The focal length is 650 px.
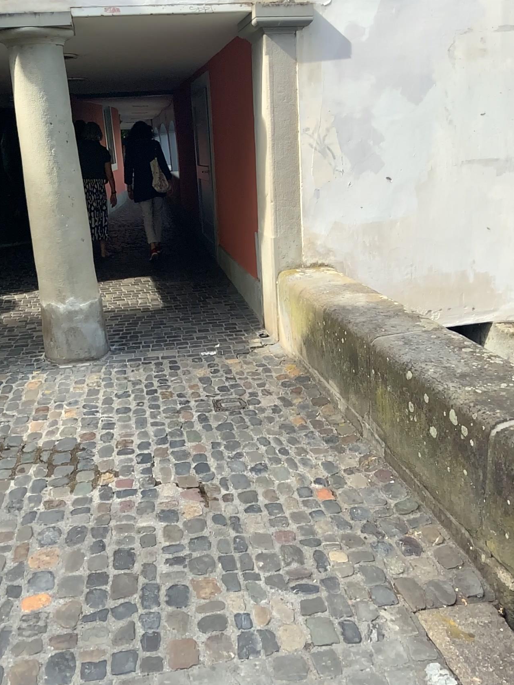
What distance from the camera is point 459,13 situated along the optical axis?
14.4ft

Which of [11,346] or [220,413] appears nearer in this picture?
[220,413]

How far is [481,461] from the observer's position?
2225 mm

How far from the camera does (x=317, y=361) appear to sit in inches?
154

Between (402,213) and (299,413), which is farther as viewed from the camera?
(402,213)

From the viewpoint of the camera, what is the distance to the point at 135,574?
2366mm

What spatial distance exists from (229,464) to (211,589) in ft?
2.94

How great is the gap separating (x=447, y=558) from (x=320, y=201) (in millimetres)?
2822

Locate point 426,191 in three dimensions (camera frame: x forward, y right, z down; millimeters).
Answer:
(4709, 1234, -1097)

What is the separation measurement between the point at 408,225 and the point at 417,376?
236 centimetres

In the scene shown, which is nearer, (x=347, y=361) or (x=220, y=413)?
(x=347, y=361)

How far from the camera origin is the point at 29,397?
3923 mm

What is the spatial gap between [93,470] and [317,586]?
51.2 inches

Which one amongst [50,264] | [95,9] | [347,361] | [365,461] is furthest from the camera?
[50,264]

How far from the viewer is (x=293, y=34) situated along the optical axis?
424 centimetres

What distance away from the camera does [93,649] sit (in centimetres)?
202

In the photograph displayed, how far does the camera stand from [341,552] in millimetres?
2476

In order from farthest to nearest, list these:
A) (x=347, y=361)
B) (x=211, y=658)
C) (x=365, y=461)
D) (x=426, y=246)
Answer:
(x=426, y=246)
(x=347, y=361)
(x=365, y=461)
(x=211, y=658)

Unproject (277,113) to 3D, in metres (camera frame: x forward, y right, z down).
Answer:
(4.38, 0.14, -1.56)

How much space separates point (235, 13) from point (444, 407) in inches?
121

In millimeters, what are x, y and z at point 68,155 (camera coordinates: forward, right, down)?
(4205, -1239, -1231)

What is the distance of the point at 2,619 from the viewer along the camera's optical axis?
7.02 feet

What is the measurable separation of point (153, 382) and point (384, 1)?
2948 millimetres
